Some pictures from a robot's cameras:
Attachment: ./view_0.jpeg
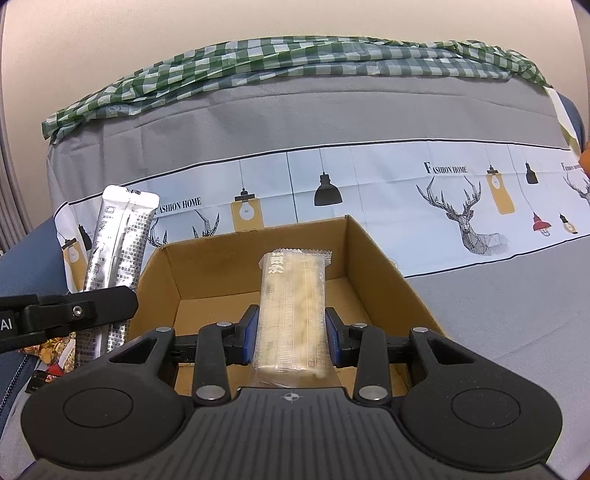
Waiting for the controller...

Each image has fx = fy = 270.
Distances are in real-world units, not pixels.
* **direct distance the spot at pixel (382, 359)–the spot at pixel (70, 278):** 61.5cm
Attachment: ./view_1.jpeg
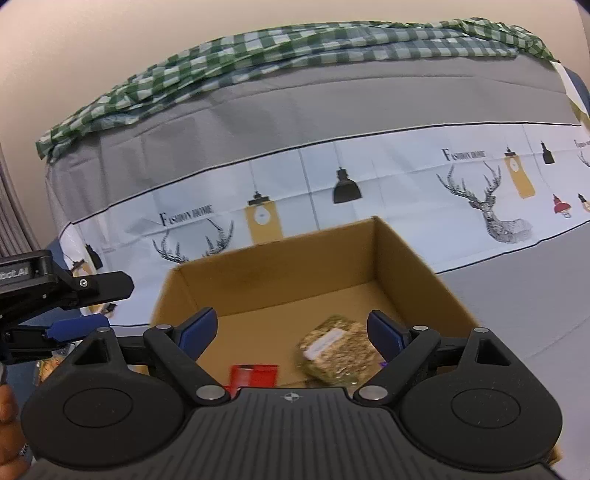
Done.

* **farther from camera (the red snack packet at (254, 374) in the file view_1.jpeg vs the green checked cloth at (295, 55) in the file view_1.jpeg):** The green checked cloth
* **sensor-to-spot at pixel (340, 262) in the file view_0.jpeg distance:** 40.5cm
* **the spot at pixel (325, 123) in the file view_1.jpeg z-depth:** 49.3cm
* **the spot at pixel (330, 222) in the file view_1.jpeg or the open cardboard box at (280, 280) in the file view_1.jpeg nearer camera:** The open cardboard box at (280, 280) in the file view_1.jpeg
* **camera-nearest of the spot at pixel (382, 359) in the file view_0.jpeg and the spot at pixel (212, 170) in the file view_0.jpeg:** The spot at pixel (382, 359) in the file view_0.jpeg
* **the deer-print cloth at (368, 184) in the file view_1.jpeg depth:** 50.8cm
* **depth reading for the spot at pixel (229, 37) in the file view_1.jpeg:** 53.6cm
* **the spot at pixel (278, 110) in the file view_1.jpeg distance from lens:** 48.3cm
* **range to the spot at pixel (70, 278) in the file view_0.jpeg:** 43.9cm
